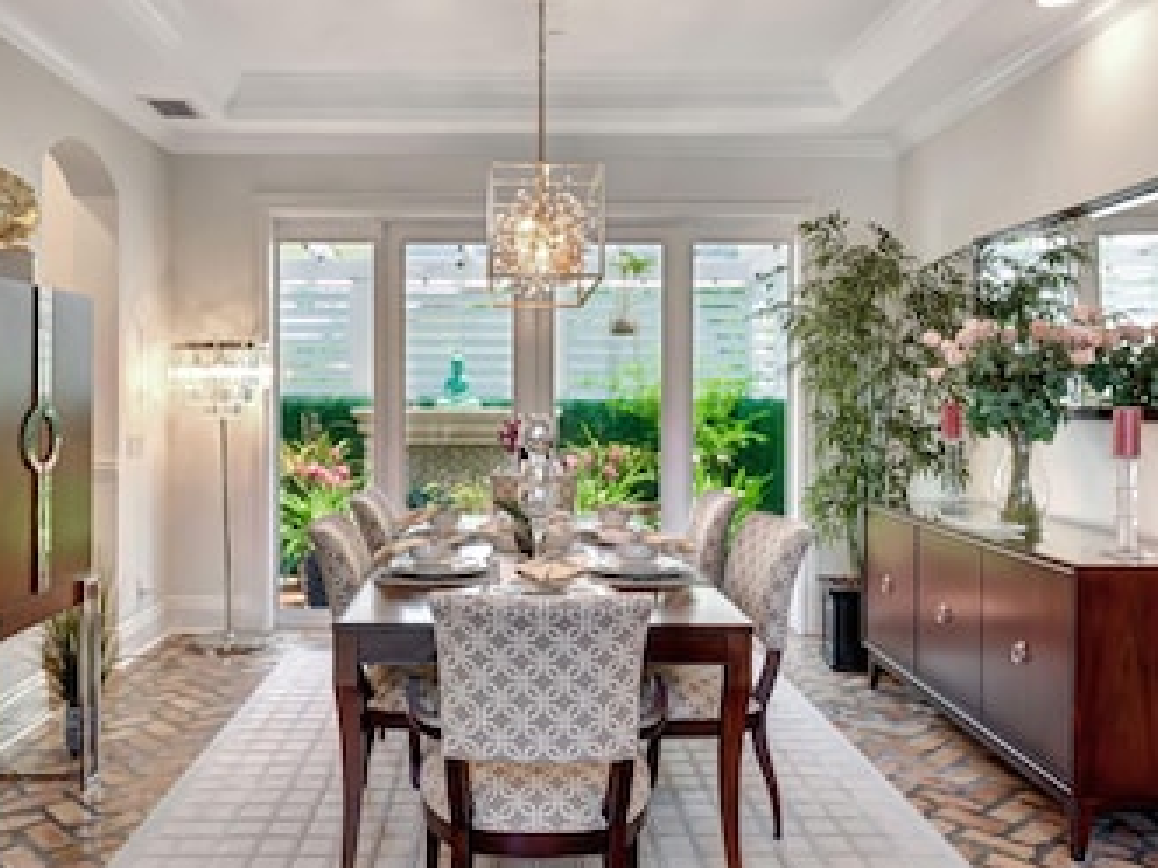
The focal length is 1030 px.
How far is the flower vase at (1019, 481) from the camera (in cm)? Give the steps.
Edge pixels: (1022, 435), (1022, 539)
Physical size ≈ 37.3 cm
Size in the image = 539 - 435 = 104 px
Distance = focal length * physical size / size in the image = 1030 * 37.3 / 104 = 369.4 cm
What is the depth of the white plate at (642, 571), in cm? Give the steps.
Edge pixels: (590, 571), (693, 571)
Physical size ≈ 30.3 cm
Size in the image = 693 - 590 = 103 px
Distance = focal length * physical size / size in the image = 1030 * 30.3 / 103 = 303.0 cm
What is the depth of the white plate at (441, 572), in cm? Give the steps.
Edge pixels: (379, 573), (488, 575)
Physical size ≈ 31.7 cm
Size in the image = sqrt((488 - 379)^2 + (575 - 573)^2) = 109 px
Distance = focal length * physical size / size in the image = 1030 * 31.7 / 109 = 299.6 cm
